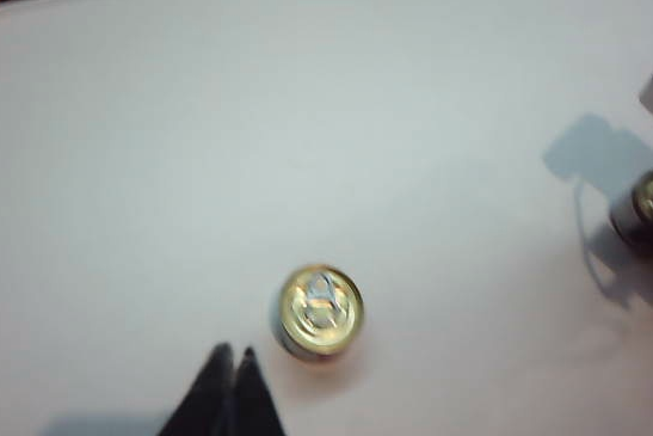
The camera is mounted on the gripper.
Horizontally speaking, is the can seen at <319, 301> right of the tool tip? yes
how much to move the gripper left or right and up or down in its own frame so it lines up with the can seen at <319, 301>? Right 2.5 cm, then down 14.6 cm.
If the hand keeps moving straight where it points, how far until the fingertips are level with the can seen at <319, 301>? About 16.5 cm.
